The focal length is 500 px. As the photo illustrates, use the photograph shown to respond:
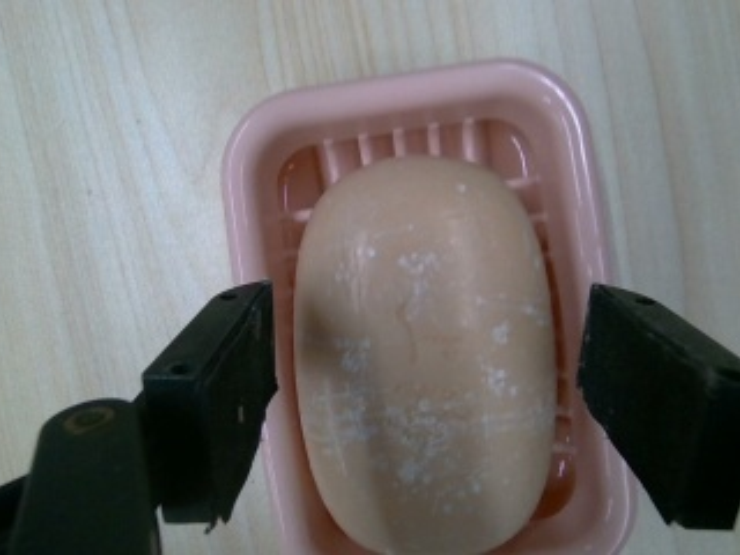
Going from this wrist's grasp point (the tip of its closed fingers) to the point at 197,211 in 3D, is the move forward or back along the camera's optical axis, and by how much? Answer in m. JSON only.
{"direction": "forward", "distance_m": 0.037}

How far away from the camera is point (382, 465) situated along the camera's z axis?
0.348 ft

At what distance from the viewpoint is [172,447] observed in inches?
2.56

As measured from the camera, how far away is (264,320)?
8.5cm

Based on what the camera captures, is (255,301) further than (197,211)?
No

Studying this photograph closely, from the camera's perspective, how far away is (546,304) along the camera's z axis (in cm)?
9.1

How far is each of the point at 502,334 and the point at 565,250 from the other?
3.0cm

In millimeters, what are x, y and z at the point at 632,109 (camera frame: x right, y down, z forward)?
(75, -48, 142)

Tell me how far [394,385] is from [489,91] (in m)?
0.07

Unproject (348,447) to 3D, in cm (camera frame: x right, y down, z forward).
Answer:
(-0.5, 3.6, 10.7)

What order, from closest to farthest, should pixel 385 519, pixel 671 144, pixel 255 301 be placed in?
pixel 255 301, pixel 385 519, pixel 671 144

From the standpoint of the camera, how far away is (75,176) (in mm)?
150

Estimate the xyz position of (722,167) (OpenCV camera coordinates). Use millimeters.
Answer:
(101, -32, 141)

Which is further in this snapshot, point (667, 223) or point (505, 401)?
point (667, 223)

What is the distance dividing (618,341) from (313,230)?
0.06 m

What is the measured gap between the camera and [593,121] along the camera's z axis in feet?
0.47

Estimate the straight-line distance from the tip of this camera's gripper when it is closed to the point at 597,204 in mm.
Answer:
47

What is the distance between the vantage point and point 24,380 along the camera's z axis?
15.3 centimetres

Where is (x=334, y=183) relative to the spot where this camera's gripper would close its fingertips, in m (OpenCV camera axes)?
(-0.019, -0.028, 0.003)

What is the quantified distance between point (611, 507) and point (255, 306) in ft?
0.31

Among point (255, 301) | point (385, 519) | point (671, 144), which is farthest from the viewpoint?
point (671, 144)

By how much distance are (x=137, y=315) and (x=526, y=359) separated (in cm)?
11.2

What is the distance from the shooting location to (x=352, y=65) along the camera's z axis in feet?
0.48

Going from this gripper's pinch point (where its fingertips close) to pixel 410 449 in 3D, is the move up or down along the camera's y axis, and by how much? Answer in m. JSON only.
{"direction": "down", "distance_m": 0.030}

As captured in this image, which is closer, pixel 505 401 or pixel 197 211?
pixel 505 401

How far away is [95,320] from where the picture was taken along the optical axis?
0.496 feet
